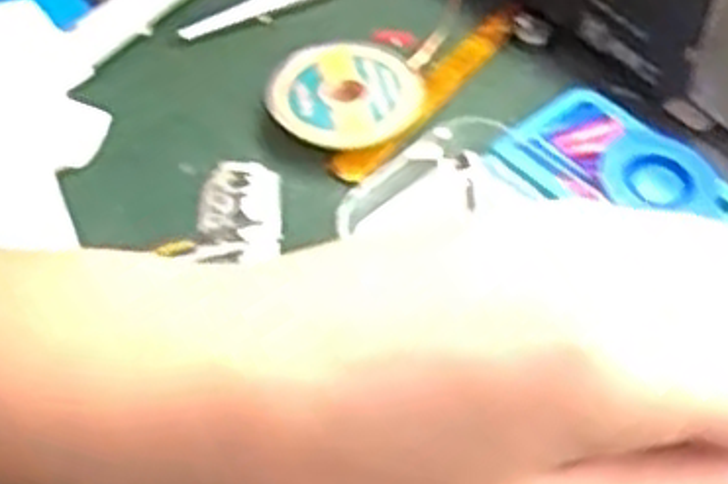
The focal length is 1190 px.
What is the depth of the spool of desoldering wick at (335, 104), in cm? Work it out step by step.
Edge pixels: (264, 97), (426, 97)
True span ≈ 4.9 cm
Span in the image = 426 - 264 = 162 px
Depth = focal length * true span / span in the image = 1190 * 4.9 / 162 = 36.0 cm
